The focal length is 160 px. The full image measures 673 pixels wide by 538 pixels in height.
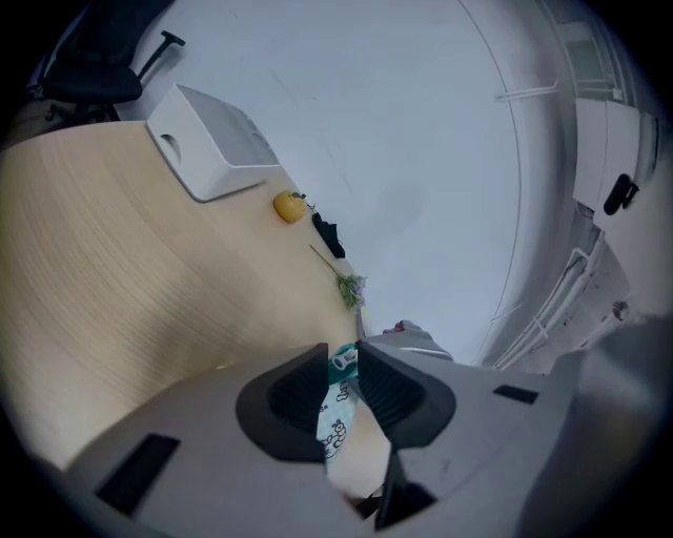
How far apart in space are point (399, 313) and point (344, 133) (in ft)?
4.54

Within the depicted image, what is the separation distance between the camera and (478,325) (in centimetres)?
138.0

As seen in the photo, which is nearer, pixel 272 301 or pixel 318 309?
pixel 272 301

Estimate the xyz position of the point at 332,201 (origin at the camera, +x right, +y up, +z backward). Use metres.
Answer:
(-0.036, 0.329, -0.754)

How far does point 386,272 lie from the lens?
1.06 meters

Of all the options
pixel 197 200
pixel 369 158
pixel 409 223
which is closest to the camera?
pixel 197 200

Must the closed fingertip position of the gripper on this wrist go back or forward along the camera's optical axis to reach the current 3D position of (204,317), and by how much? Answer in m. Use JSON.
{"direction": "forward", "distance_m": 0.037}

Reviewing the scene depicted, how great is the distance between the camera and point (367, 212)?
0.80 m

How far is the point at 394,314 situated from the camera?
4.514ft

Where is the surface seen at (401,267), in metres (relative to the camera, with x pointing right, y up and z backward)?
(0.414, -0.002, -1.037)

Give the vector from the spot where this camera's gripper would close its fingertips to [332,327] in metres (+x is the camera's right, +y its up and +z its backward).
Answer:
(-0.029, -0.118, -0.324)

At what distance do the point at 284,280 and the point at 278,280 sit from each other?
2.0 cm

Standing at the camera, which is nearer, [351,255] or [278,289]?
[278,289]

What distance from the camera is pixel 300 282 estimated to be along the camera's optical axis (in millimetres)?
387

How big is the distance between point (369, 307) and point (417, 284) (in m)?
0.43

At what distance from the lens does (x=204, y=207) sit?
0.20m

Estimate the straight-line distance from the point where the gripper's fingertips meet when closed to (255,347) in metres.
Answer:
0.16

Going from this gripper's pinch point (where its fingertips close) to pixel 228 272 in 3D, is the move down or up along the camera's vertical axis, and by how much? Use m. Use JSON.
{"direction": "up", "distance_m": 0.045}

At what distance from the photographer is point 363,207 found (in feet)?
2.56

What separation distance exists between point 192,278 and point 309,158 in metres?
0.69

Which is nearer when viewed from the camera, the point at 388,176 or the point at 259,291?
the point at 259,291

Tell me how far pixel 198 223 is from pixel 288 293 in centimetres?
21.1

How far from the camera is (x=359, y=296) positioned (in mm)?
607

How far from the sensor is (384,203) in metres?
0.77

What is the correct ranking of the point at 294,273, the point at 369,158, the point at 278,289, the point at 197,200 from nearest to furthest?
the point at 197,200 → the point at 278,289 → the point at 294,273 → the point at 369,158

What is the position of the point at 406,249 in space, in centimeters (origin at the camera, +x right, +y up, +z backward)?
(41.5, 11.1, -95.0)

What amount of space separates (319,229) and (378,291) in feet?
2.27
